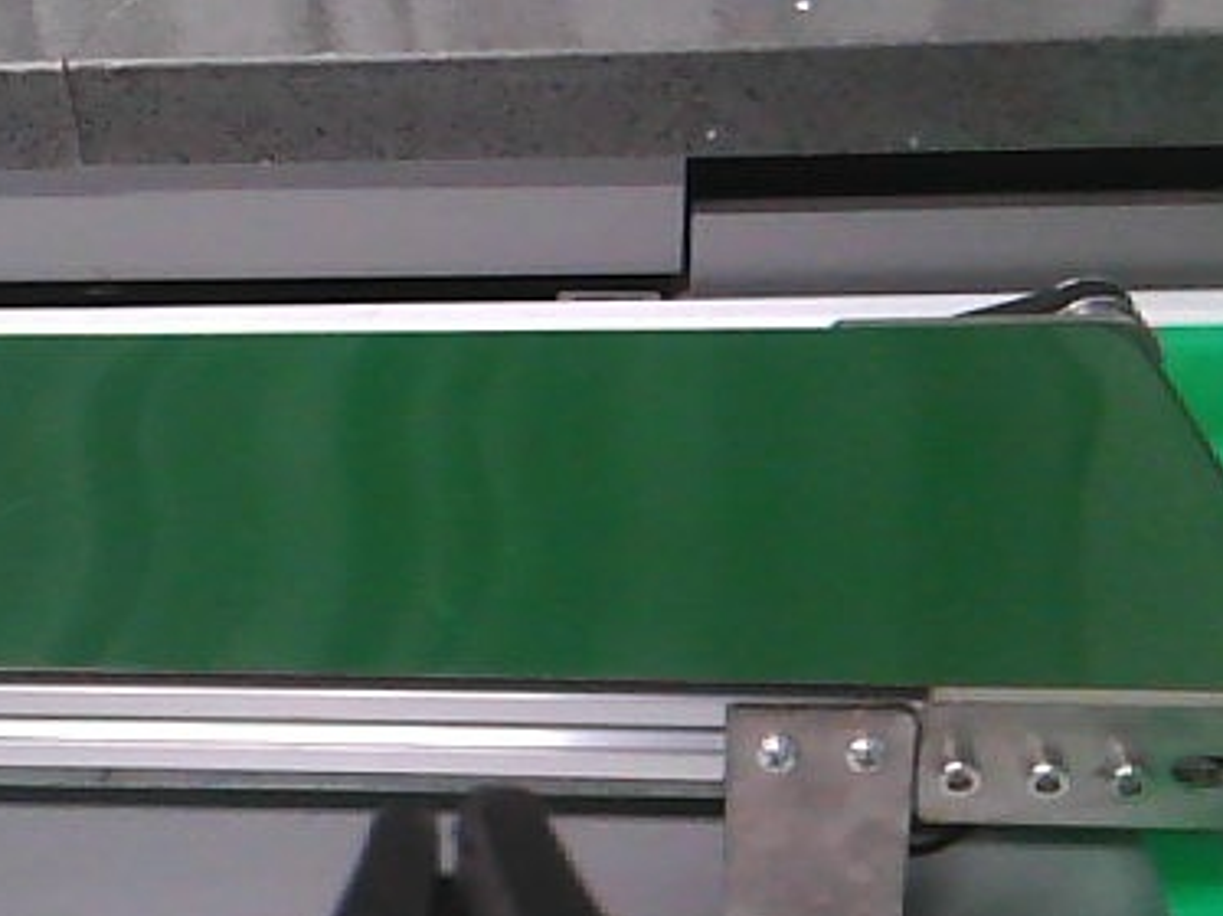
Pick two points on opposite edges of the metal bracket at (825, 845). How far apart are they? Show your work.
Actual size ~ 3.2 cm
Opposite edges: (727, 845), (907, 845)
Apparent size = 907 - 727 = 180 px
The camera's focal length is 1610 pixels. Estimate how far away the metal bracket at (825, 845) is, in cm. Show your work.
Distance from the camera = focal length * actual size / apparent size = 1610 * 3.2 / 180 = 28.6 cm
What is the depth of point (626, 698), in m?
0.292
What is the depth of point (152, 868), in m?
0.358
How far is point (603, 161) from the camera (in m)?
0.583
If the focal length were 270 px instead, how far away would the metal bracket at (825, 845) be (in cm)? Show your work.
Distance from the camera = focal length * actual size / apparent size = 270 * 3.2 / 180 = 4.8 cm
